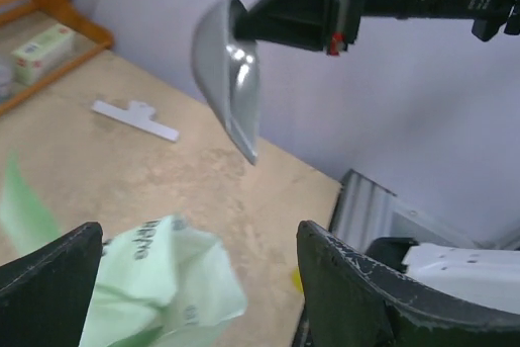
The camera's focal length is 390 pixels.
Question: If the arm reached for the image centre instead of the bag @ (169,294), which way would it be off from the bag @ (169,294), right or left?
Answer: right

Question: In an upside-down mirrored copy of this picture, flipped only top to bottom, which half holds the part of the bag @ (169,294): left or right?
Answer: left

